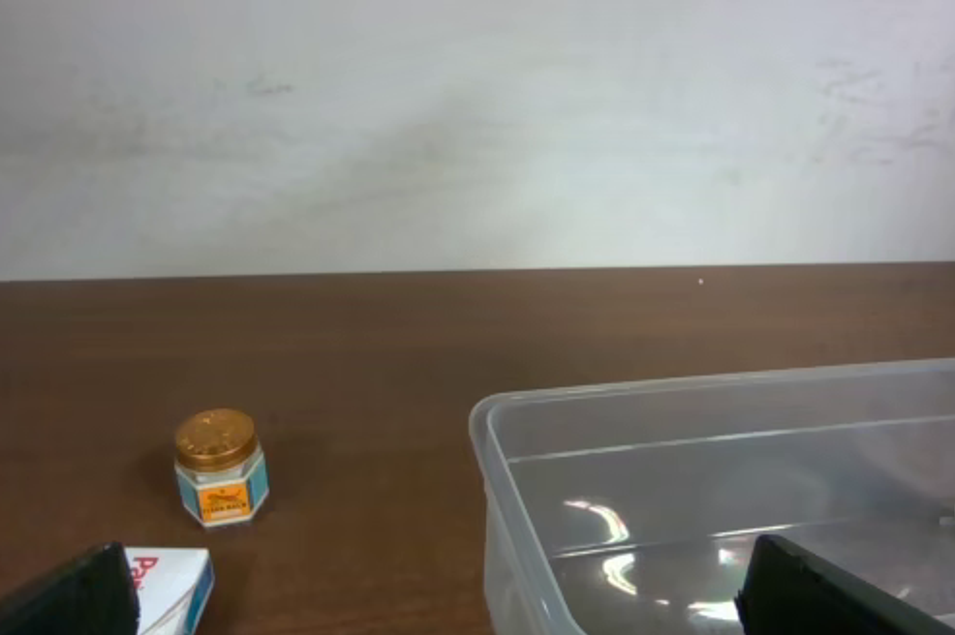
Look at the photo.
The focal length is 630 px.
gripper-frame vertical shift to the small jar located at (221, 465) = down: 11 centimeters
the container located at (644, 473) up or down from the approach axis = down
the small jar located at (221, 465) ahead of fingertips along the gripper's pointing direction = 18 centimeters
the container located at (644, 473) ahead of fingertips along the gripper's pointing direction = 17 centimeters
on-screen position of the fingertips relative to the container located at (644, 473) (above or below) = below
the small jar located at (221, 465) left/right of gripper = left
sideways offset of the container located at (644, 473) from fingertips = right: 9 centimeters
